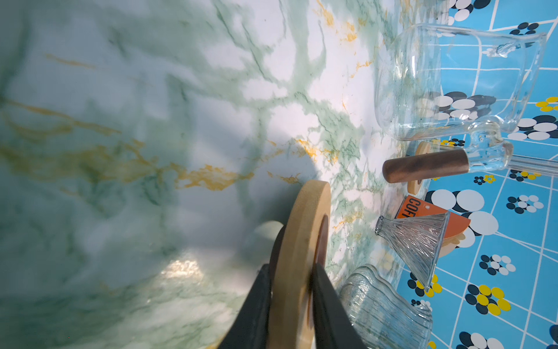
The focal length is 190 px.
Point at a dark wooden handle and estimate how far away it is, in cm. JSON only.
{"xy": [442, 164], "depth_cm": 16.9}
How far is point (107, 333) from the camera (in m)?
0.074
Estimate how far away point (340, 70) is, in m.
0.152
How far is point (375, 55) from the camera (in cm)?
19.2
